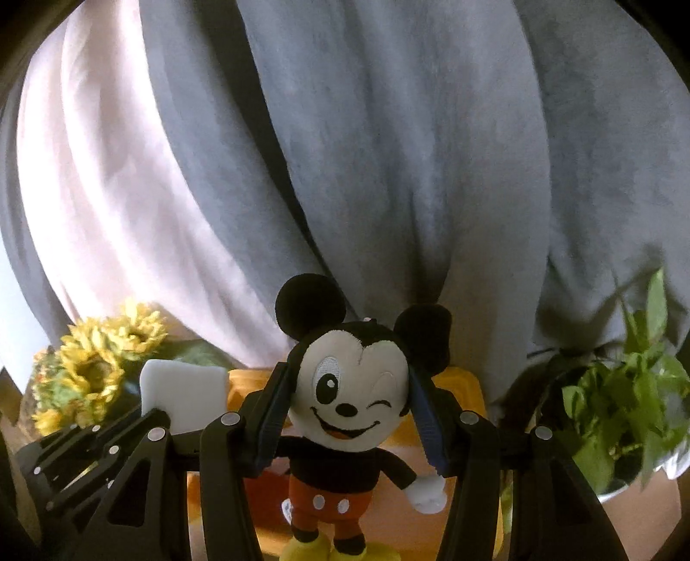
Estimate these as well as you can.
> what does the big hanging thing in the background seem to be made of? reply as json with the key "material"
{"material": "fabric"}
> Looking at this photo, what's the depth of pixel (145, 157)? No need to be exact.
In this image, the depth of pixel (145, 157) is roughly 21 centimetres.
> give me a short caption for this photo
a winking mickey mouse plush held between black gripper fingers in front of a grey curtain.
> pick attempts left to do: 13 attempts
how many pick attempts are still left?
there are 13 attempts left to do.
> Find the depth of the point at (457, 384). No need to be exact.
The distance from the camera to the point at (457, 384) is 23 centimetres.
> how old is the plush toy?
can't tell from a photo
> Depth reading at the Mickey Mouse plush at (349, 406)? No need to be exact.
The camera is separated from the Mickey Mouse plush at (349, 406) by 10 centimetres.
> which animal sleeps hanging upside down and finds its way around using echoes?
that would be a bat.
